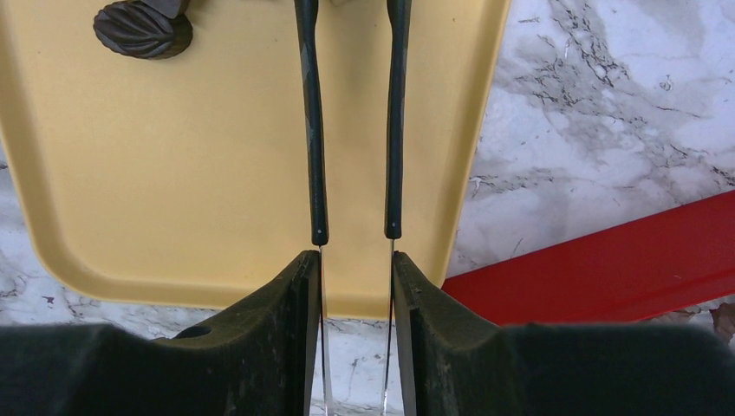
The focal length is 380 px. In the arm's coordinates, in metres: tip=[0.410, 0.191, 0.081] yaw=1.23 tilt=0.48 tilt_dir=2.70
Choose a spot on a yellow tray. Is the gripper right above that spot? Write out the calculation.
Yellow tray: at (157, 145)
Spot straight below the gripper: (354, 203)
Offset right in the picture ≈ -0.098 m
Offset up in the picture ≈ 0.033 m
Picture right, in the arm's axes = (cos(yaw), sin(yaw)) = (cos(1.23), sin(1.23)) = (0.334, 0.942)
Picture up, in the arm's axes = (-sin(yaw), cos(yaw)) = (-0.942, 0.334)
Move = offset right × picture right + offset up × picture up = -0.098 × (0.334, 0.942) + 0.033 × (-0.942, 0.334) = (-0.064, -0.081) m
New position = tip + move = (0.410, 0.191) + (-0.064, -0.081) = (0.346, 0.110) m
Length of the move = √((-0.064)² + (-0.081)²) = 0.103 m
Lined up (within 0.02 m)? 0.103 ≥ 0.02, so no
